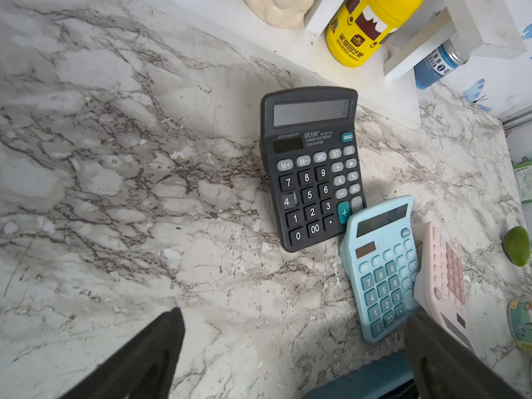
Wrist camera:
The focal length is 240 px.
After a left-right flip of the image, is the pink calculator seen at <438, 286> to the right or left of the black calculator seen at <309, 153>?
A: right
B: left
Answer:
B: left
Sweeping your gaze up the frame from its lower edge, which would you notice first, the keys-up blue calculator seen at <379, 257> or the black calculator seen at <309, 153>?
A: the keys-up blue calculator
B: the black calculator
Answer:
A: the keys-up blue calculator
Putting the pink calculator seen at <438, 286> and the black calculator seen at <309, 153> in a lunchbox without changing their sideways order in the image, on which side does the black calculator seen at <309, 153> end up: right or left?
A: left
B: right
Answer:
A: left
